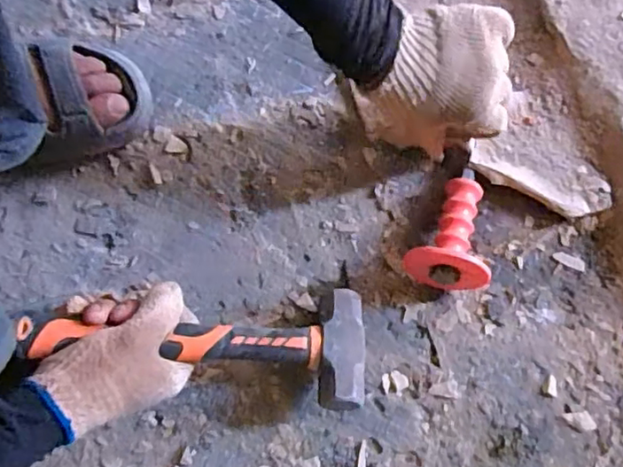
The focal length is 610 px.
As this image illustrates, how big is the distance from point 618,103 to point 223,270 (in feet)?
1.355

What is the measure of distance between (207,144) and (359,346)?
0.255 meters

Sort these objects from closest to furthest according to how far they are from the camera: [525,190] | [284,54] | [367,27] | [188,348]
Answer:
[367,27]
[188,348]
[525,190]
[284,54]

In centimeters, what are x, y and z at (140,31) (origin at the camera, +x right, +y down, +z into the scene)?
(-17.2, -20.5, 64.9)

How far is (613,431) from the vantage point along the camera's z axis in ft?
1.758

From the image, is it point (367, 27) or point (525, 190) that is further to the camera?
point (525, 190)

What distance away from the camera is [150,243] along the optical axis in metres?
0.599

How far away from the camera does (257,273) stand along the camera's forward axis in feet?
1.930

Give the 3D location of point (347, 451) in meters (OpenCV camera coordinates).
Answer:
(0.034, 0.199, 0.543)

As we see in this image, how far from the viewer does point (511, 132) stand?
58.4 cm

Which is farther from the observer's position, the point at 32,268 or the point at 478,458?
the point at 32,268

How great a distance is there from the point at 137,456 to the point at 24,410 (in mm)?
144

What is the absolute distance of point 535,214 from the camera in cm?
58.3

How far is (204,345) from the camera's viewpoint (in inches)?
19.86

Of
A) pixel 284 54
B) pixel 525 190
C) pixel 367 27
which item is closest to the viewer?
pixel 367 27

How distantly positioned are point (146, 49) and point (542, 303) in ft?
1.542

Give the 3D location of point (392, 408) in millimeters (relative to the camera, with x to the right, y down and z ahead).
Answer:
(75, 163, 552)

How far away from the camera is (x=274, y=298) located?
58.2 cm

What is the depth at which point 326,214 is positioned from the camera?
59.5 cm

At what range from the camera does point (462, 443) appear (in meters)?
0.540

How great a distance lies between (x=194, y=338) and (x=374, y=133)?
0.875ft

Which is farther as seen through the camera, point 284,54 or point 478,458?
point 284,54

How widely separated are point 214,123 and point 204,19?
11.2 centimetres
